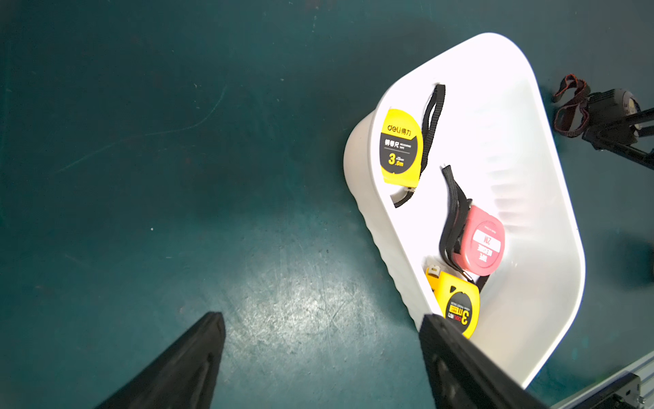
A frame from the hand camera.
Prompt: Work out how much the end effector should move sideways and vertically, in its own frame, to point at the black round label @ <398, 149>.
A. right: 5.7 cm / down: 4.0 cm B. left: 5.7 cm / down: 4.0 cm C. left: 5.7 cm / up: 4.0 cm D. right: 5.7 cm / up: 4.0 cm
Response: D

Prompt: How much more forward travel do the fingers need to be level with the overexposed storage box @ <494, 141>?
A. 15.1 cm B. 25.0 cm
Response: A

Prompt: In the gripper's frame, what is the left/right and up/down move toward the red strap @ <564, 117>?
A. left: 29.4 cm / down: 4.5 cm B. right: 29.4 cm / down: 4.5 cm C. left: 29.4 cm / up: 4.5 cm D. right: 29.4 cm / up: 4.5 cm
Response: D

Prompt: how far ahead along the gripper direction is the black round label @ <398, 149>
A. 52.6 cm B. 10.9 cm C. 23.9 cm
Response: B

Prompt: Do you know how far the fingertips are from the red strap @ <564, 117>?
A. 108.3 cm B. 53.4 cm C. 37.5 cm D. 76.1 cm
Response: C

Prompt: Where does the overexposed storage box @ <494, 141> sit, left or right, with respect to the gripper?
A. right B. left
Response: A

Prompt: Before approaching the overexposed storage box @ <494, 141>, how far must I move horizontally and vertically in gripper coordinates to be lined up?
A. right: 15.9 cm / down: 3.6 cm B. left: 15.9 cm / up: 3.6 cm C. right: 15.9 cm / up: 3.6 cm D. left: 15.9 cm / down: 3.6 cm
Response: C

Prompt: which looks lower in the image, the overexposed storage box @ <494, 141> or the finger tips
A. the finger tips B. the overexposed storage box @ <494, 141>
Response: A

